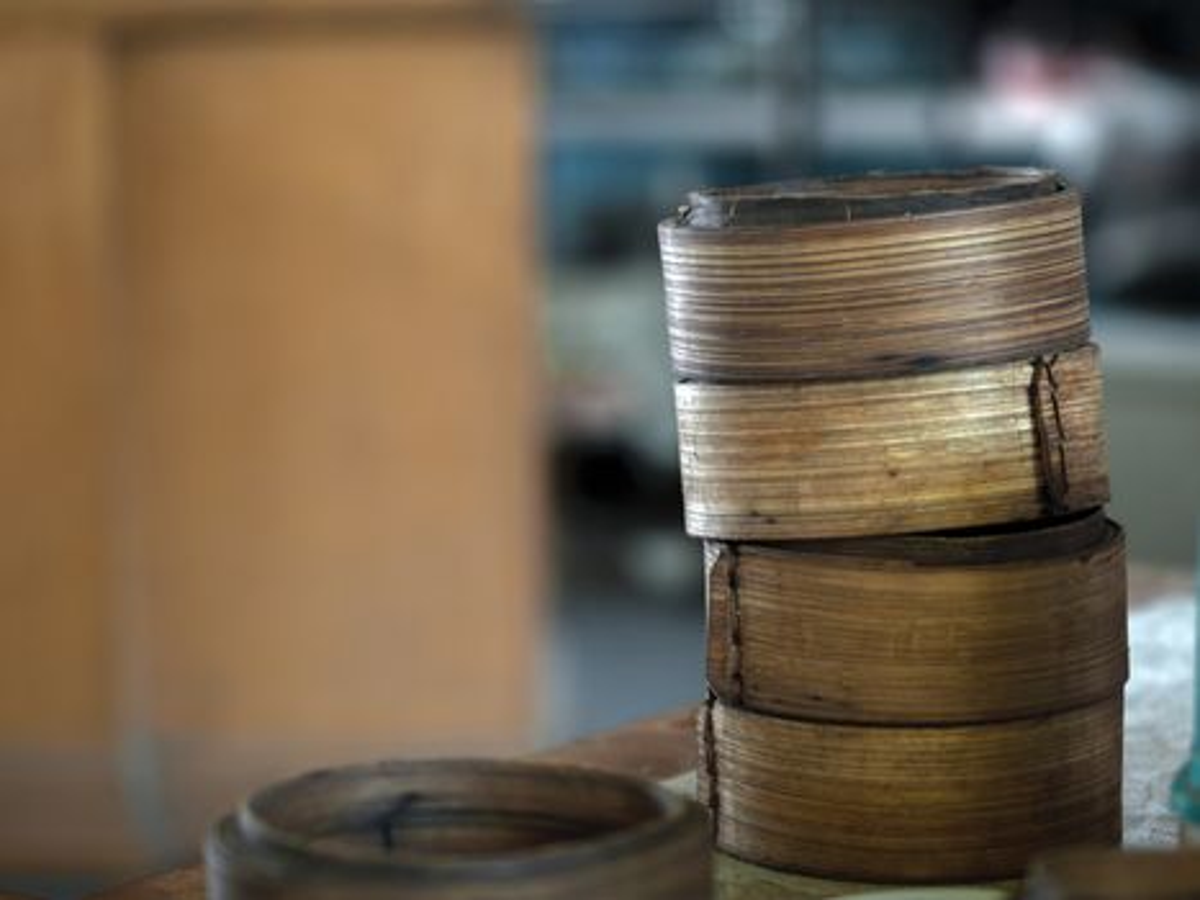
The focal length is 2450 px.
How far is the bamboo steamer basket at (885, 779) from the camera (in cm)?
121.1
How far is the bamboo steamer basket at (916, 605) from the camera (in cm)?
120.7
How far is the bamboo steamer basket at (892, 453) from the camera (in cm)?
121.5
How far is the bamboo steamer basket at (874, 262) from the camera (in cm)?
121.0
